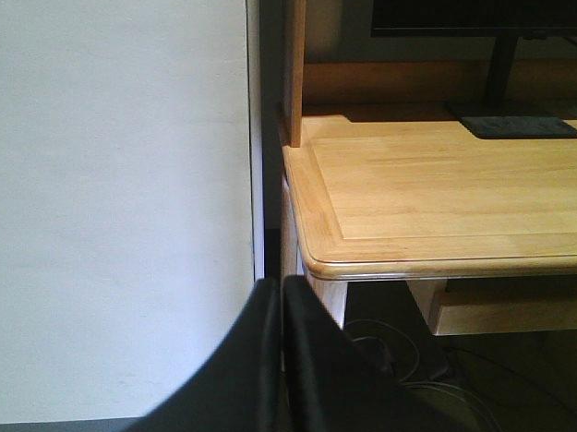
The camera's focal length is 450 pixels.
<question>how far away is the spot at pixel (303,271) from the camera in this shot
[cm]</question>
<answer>Roughly 51.9 cm.</answer>
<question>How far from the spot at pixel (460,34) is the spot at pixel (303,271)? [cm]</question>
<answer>Roughly 47.3 cm.</answer>
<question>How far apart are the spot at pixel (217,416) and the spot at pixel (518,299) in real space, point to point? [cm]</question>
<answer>Roughly 53.6 cm.</answer>
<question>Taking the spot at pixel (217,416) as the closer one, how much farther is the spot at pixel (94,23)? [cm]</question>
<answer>Roughly 53.4 cm.</answer>
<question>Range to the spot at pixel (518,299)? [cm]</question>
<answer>Roughly 52.4 cm.</answer>
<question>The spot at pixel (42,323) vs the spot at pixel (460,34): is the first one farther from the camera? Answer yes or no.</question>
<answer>Yes.</answer>
